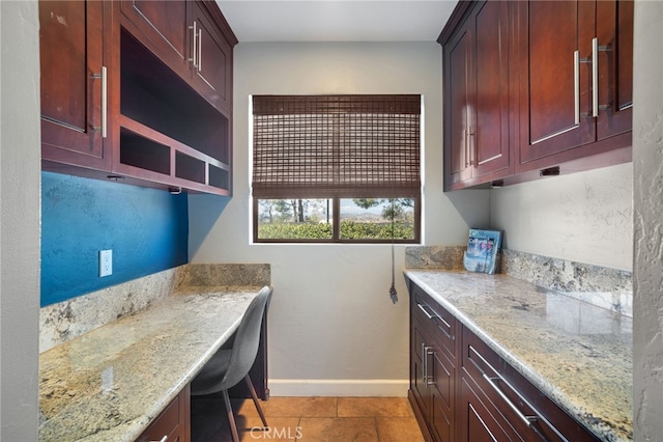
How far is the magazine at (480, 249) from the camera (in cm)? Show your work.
Edges: (483, 229), (483, 273)
True span ≈ 29.9 cm
Span in the image = 273 − 229 = 44 px
Focal length ≈ 300 px
Distance from the camera = focal length × true span / span in the image = 300 × 29.9 / 44 = 203.9 cm
